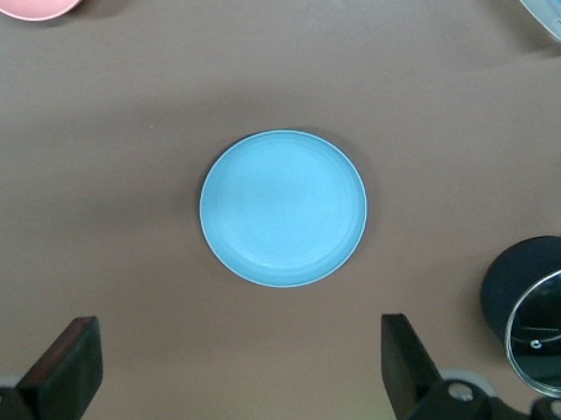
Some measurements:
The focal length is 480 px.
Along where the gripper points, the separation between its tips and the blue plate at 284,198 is 0.420 m.
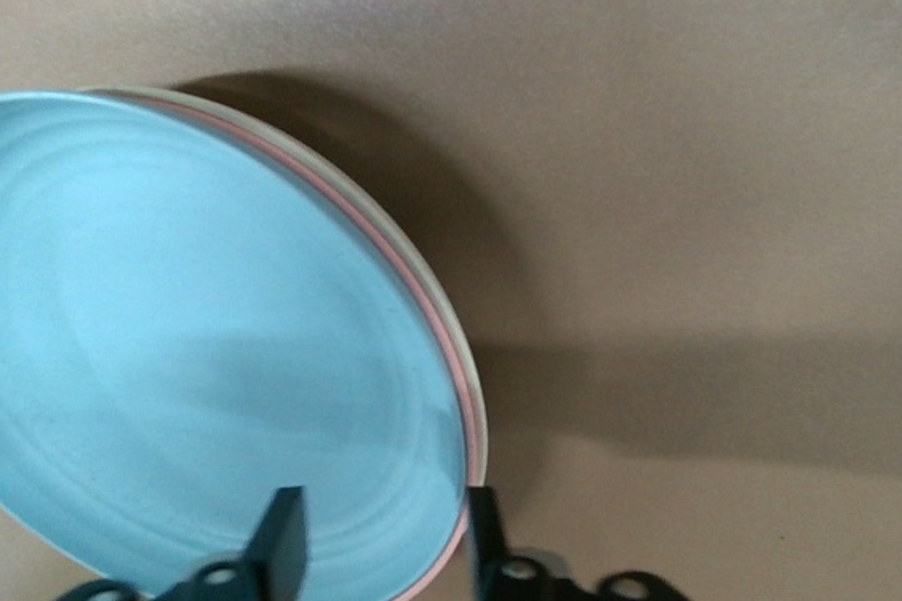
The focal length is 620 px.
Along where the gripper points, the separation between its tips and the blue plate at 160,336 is 0.044 m.
